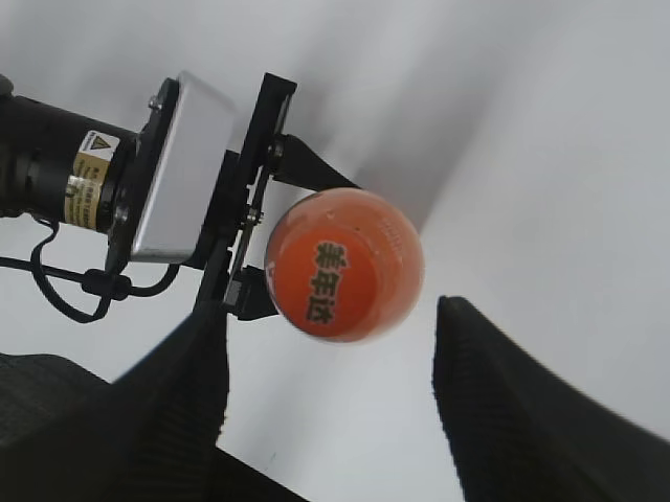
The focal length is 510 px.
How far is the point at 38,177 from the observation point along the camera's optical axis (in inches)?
9.47

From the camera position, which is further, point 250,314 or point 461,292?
point 461,292

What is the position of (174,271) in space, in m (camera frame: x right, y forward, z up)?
(-0.082, 0.261, -0.020)

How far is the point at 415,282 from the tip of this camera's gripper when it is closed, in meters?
0.053

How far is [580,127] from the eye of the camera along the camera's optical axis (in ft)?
1.150

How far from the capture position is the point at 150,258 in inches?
7.64

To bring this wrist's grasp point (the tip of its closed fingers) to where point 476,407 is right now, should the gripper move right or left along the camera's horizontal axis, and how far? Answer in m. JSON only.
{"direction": "right", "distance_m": 0.026}

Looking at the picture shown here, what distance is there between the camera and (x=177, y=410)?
85 mm

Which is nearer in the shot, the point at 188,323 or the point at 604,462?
the point at 604,462

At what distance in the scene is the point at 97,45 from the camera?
398mm

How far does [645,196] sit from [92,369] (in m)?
0.416

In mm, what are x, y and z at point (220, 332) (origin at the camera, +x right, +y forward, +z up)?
(-25, 111, -22)

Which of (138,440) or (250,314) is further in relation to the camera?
(250,314)

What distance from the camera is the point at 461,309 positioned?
0.111 metres

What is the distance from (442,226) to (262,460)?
216mm

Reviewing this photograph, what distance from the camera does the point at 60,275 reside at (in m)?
0.304

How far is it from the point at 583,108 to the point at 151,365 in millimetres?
346

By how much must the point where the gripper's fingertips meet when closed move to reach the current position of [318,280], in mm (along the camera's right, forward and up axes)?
(-4, 12, 13)

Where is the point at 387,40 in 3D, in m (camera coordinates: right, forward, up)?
(0.036, 0.368, 0.137)

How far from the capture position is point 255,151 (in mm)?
267

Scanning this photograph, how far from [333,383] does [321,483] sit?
73 millimetres

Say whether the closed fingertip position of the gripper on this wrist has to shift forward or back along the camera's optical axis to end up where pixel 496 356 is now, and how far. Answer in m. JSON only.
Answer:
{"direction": "back", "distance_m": 0.030}

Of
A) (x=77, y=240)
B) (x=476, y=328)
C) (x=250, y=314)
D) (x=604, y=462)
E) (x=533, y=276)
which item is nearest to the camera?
(x=604, y=462)

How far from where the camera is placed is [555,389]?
0.267 feet

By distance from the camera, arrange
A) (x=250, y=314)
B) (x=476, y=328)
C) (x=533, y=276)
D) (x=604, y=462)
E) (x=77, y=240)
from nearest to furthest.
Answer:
(x=604, y=462)
(x=476, y=328)
(x=250, y=314)
(x=533, y=276)
(x=77, y=240)

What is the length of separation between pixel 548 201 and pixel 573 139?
0.147 ft

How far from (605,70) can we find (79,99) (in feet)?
1.257
